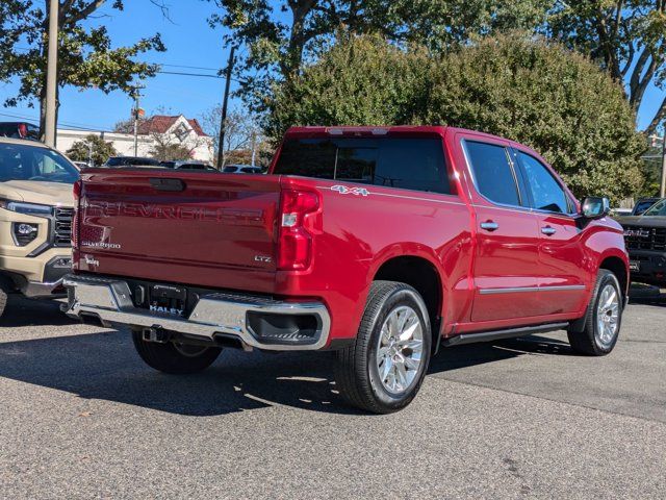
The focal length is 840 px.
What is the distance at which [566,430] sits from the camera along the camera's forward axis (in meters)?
5.38

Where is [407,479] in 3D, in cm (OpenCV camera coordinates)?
(38, 116, 429)

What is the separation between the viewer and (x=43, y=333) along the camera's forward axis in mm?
8164

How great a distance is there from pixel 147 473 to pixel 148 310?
4.33 feet

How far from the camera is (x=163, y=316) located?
514 cm

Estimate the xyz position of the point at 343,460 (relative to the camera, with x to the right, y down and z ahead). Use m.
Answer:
(0.06, 1.13, 4.54)

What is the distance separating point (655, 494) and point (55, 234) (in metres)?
6.04

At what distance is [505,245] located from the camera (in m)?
6.60

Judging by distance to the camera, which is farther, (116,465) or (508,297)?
(508,297)

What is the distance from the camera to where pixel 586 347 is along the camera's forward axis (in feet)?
26.9

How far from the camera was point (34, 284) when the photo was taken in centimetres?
802

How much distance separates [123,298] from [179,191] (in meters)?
0.79

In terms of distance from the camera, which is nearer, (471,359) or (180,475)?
(180,475)

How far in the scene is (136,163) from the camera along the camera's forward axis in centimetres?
3111

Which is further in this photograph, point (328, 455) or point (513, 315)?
point (513, 315)

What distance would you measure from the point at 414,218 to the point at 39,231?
168 inches

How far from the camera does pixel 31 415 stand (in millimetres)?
5219

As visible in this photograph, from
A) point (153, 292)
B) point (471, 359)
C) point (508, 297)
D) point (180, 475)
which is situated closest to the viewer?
point (180, 475)

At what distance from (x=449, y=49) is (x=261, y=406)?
61.3 feet

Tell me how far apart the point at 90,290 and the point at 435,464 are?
247 cm

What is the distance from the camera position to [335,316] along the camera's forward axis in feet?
16.3

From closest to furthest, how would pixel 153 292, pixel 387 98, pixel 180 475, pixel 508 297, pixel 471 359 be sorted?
pixel 180 475 < pixel 153 292 < pixel 508 297 < pixel 471 359 < pixel 387 98

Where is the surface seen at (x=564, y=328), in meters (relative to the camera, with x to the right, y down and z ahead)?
(2.14, 0.73, 7.81)
